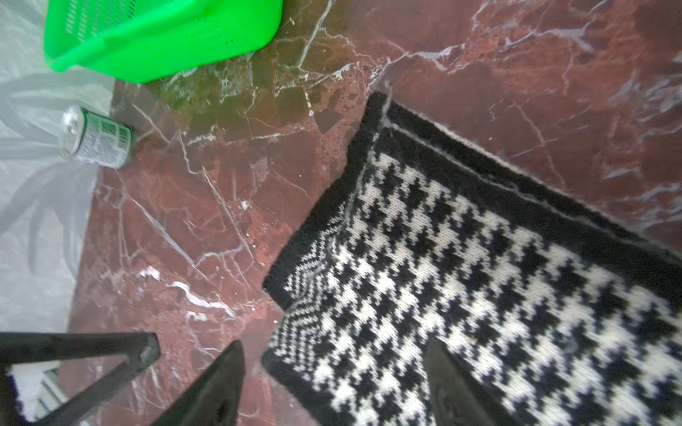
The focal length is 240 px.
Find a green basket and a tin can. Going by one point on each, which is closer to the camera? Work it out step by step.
Green basket: at (223, 24), depth ~ 23.5 cm
Tin can: at (96, 139), depth ~ 34.8 cm
Comparison: 23.5 < 34.8
Closer: green basket
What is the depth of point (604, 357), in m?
0.131
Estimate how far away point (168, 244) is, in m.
0.324
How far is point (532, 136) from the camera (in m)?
0.168
